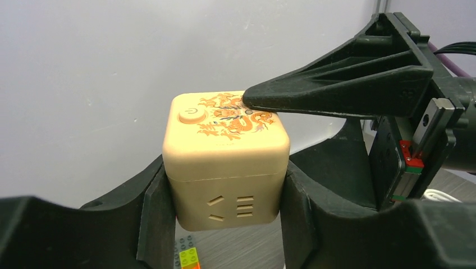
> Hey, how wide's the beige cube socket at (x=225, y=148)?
In reality, the beige cube socket at (x=225, y=148) is 5.3 centimeters wide.
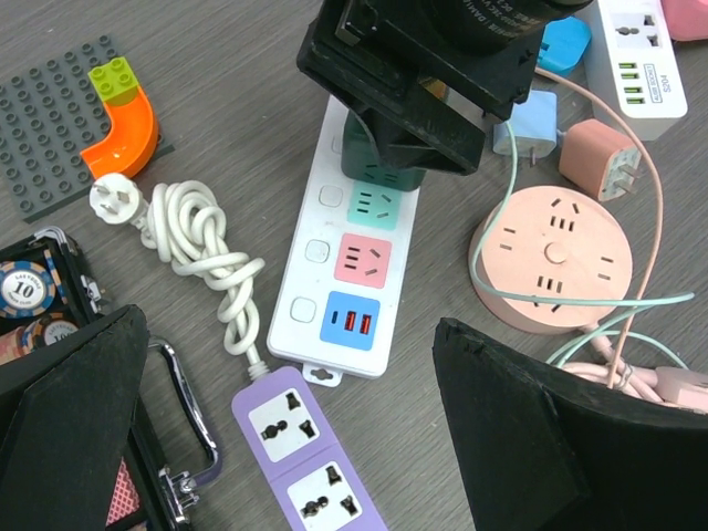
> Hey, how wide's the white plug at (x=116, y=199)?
In reality, the white plug at (x=116, y=199) is 3.3 centimeters wide.
